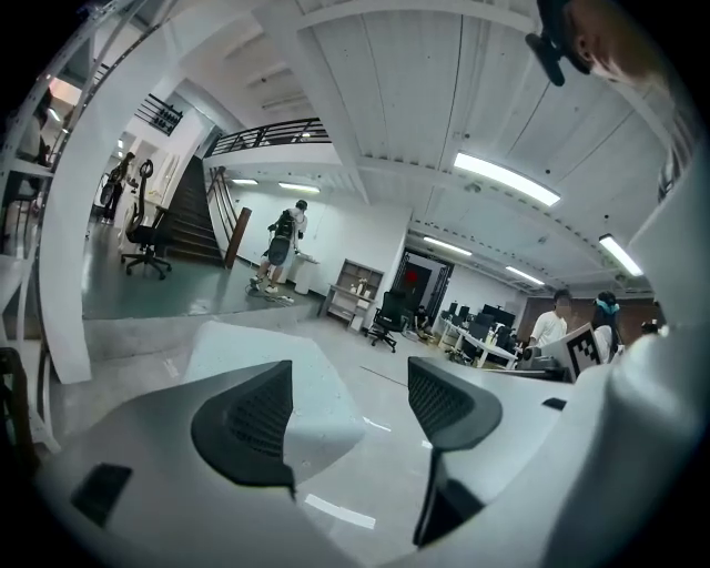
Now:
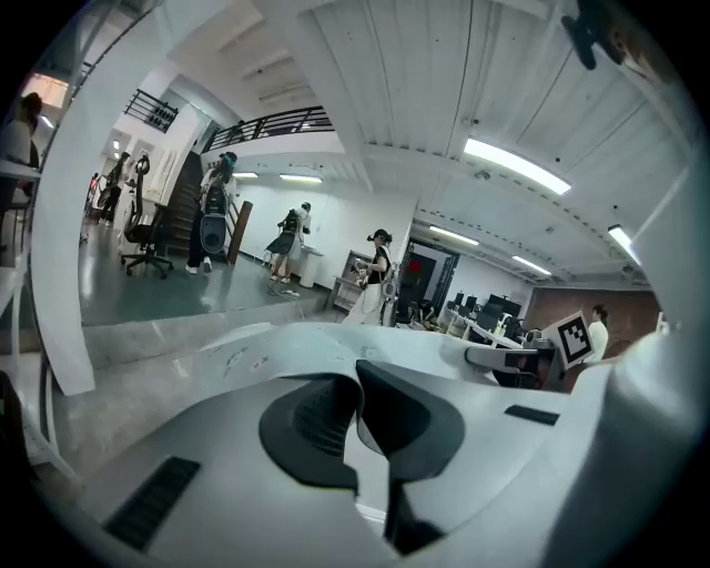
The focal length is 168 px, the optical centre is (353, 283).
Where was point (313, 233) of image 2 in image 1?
[308, 239]
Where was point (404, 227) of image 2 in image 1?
[398, 238]
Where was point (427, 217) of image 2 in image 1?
[421, 228]
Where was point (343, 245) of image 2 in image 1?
[338, 254]
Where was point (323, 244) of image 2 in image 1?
[319, 252]
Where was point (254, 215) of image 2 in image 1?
[252, 221]
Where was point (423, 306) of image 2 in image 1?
[418, 315]
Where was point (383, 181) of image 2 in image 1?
[378, 192]
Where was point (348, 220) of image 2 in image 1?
[345, 229]
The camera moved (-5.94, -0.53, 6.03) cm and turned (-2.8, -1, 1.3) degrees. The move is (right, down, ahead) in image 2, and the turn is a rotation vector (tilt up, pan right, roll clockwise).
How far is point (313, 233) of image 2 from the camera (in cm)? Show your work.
In image 1: (308, 239)
Lens distortion: small
With the camera's turn undone = (308, 239) rotated by (2.8, 1, -1.3) degrees = (309, 231)
Shift in x = 309 - 313 = -4 px, too small to triangulate
Depth by eye: about 381.5 cm
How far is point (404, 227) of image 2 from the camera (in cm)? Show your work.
In image 1: (398, 238)
Lens distortion: small
With the camera's turn undone = (398, 238) rotated by (2.8, 1, -1.3) degrees = (401, 228)
Shift in x = 401 - 404 = -3 px, too small to triangulate
Depth by eye: about 332.5 cm
